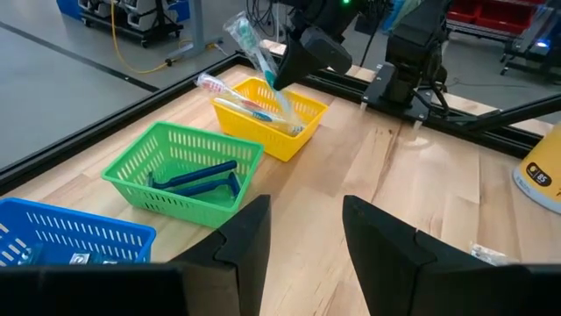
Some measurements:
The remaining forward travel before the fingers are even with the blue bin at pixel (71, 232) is 134 millimetres.
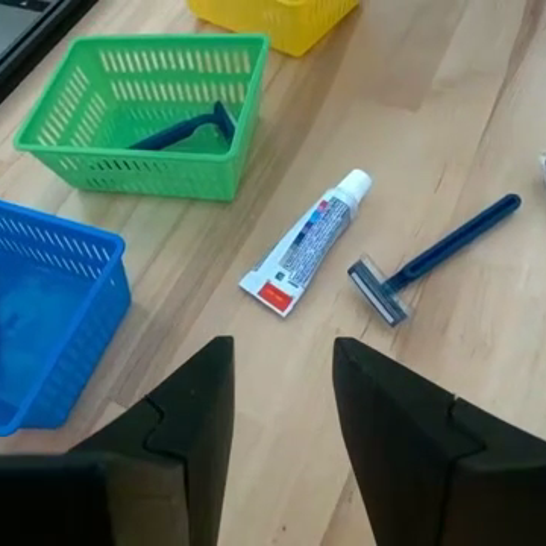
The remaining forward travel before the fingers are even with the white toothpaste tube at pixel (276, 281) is 176 millimetres.
